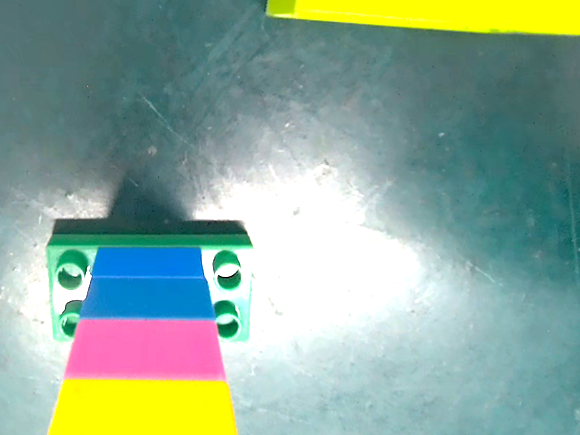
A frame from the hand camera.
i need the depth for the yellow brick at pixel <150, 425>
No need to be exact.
Approximately 7 cm.
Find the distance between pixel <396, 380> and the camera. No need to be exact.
Approximately 17 cm.
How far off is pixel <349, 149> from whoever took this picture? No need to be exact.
Approximately 14 cm.
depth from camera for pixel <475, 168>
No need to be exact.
Approximately 15 cm.
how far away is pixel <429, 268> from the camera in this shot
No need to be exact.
Approximately 16 cm.
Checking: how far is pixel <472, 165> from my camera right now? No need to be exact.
Approximately 15 cm.
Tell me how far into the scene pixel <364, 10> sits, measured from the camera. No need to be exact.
Approximately 10 cm.
